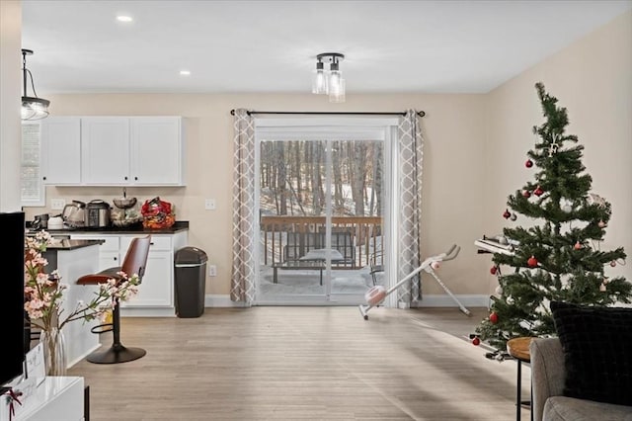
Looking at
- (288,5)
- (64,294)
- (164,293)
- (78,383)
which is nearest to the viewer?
(78,383)

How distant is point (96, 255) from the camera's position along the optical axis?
4707 mm

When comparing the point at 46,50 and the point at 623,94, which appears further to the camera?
the point at 46,50

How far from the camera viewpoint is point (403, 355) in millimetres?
4457

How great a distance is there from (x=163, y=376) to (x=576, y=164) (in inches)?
123

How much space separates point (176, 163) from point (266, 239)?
55.4 inches

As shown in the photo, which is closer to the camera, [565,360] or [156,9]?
[565,360]

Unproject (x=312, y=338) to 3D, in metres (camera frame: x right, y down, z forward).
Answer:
(-0.03, 1.18, 5.00)

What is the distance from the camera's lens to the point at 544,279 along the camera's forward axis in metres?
3.27

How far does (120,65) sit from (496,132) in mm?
4005

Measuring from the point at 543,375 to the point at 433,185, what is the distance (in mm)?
4213

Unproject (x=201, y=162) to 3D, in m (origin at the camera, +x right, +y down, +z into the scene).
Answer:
(-1.36, -0.57, 6.41)

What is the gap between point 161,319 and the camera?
583cm

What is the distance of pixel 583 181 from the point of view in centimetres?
312

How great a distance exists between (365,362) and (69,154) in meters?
4.15

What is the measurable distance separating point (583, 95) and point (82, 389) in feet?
12.8

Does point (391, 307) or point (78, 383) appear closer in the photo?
point (78, 383)

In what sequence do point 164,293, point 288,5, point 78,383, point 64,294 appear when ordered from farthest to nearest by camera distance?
1. point 164,293
2. point 64,294
3. point 288,5
4. point 78,383

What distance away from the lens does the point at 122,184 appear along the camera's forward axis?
20.3ft

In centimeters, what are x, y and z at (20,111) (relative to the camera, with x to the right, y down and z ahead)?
(-153, -51, 279)

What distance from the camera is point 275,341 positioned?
4891 millimetres

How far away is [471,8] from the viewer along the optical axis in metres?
3.52

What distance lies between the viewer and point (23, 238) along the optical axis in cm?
209
